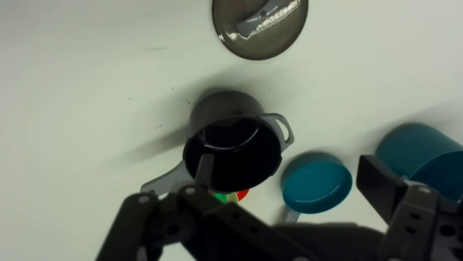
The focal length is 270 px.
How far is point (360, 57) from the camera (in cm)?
35.5
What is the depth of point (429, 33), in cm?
34.8
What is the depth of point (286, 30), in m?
0.326
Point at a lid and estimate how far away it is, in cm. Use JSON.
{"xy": [264, 45], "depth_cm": 33.2}
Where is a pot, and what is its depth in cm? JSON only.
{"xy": [238, 159], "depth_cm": 38.1}
